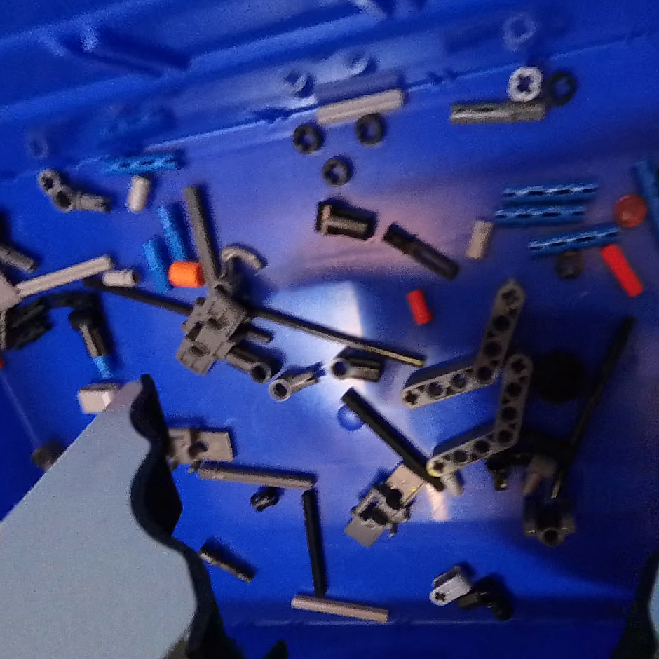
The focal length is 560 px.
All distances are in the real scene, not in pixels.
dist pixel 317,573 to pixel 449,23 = 18.0 cm
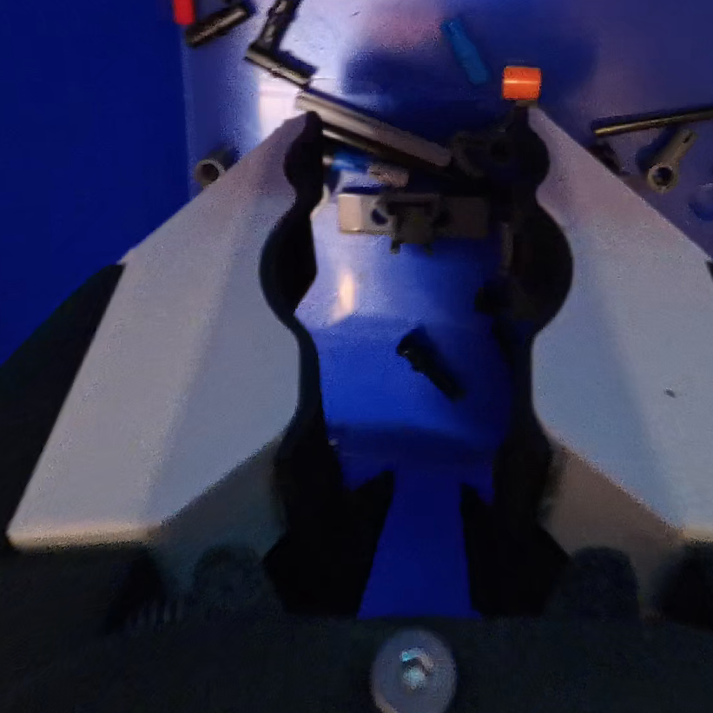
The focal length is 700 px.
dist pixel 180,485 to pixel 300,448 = 1.2 cm
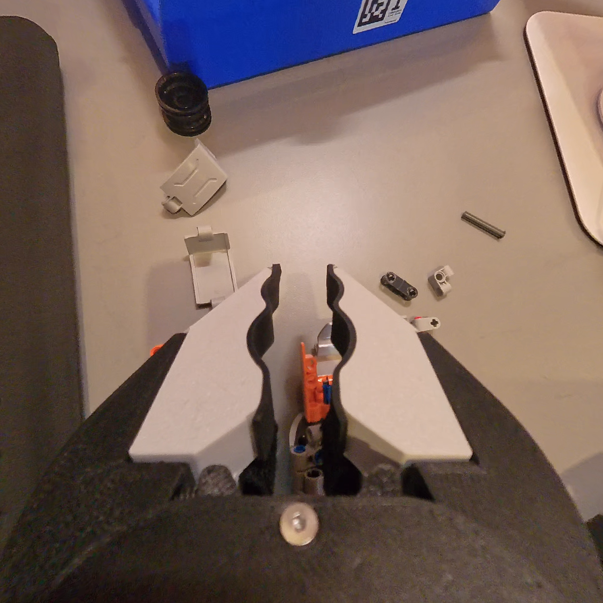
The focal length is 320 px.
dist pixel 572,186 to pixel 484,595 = 29.7 cm
